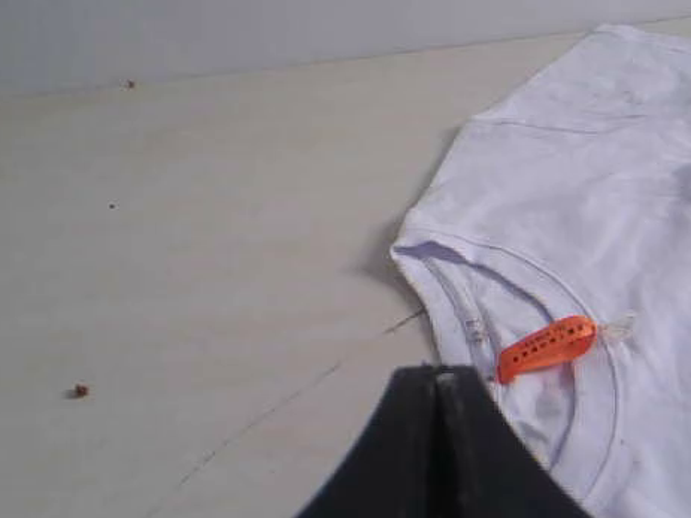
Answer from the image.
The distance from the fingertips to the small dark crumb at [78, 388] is 12.0 inches.
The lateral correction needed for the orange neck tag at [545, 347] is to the right.
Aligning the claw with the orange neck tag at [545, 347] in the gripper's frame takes 2.1 inches to the right and 4.0 inches down.
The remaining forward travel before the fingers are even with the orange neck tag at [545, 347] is 7.9 inches.
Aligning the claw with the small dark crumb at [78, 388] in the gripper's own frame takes 6.8 inches to the left and 5.2 inches down.
